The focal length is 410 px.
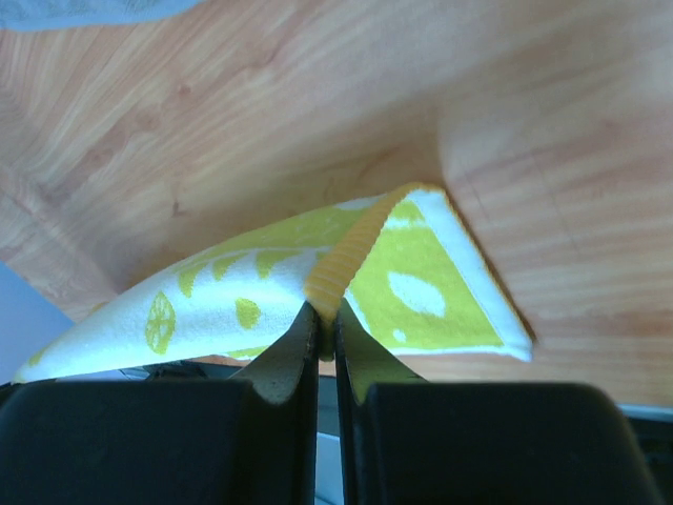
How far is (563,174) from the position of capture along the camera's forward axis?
0.155 m

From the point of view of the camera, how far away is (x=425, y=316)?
0.247 metres

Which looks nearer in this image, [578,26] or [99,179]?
[578,26]

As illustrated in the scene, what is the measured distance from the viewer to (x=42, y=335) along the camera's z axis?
0.758 metres

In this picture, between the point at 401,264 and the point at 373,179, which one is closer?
the point at 373,179

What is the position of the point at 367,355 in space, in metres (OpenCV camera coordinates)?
(0.008, 0.023, 0.091)

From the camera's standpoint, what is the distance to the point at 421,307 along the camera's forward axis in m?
0.244

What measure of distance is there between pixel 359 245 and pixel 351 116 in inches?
2.58

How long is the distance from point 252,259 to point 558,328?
0.160 metres

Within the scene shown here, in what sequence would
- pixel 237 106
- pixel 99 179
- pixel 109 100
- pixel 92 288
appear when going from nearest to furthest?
pixel 237 106 < pixel 109 100 < pixel 99 179 < pixel 92 288

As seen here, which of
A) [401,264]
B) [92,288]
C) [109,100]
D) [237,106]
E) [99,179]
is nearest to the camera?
[237,106]

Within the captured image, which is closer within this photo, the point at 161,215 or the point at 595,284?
the point at 595,284

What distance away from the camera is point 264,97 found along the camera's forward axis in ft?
0.640

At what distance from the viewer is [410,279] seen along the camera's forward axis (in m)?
0.233

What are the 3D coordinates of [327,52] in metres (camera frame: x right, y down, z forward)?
(-0.002, -0.081, 0.165)

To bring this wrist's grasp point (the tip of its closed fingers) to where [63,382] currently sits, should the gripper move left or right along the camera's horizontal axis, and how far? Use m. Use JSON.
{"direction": "left", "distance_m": 0.022}

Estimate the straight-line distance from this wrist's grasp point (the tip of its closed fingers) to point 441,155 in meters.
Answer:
0.081

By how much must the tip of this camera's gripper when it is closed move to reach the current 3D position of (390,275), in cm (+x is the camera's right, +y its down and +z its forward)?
(3.5, -0.6, 8.9)

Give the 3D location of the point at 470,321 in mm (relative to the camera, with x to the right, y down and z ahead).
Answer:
(79, 40, 231)

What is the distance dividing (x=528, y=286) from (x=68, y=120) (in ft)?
1.046

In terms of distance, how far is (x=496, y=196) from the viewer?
0.174 m

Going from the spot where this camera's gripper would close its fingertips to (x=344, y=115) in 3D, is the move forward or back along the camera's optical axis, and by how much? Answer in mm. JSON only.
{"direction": "forward", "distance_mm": 33}

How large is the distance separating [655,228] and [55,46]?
12.66 inches

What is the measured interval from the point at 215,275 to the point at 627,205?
0.178 m

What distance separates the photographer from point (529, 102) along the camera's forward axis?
5.63 inches

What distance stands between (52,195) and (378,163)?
0.359 meters

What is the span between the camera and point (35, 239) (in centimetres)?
51.6
